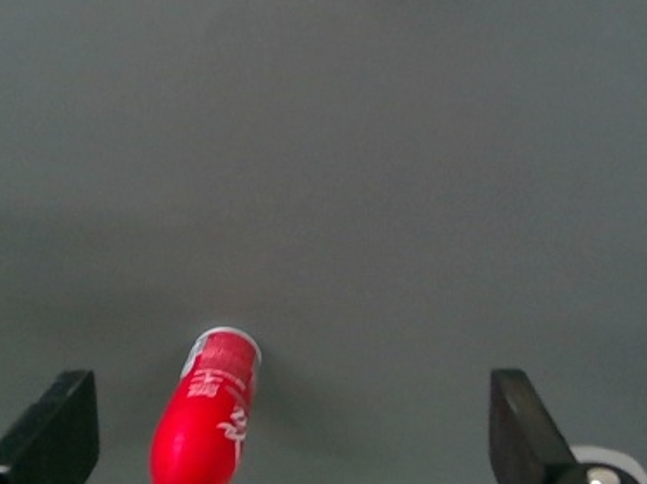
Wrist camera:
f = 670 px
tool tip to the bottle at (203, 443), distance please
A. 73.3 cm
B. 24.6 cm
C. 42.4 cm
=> B
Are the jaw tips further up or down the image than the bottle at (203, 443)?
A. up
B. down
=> A
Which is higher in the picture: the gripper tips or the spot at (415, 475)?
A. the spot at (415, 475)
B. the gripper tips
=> B
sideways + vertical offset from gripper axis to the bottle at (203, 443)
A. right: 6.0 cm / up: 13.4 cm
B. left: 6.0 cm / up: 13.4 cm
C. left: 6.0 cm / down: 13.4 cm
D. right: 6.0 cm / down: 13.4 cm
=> C
